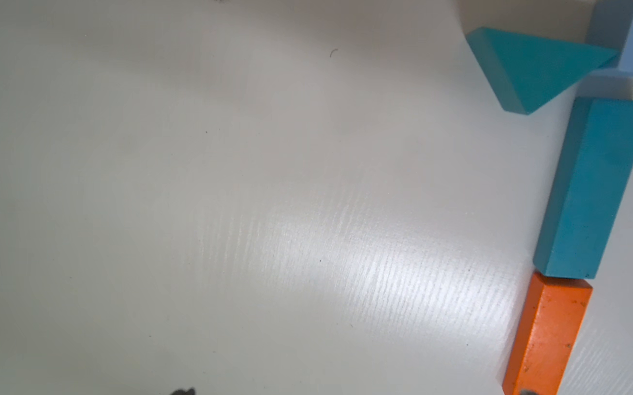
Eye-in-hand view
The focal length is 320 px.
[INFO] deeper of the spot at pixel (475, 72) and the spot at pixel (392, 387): the spot at pixel (392, 387)
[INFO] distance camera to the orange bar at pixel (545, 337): 17.6 cm
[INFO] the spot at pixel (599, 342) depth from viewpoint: 18.6 cm
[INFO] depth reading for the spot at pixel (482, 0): 15.2 cm
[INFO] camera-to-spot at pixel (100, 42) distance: 19.2 cm
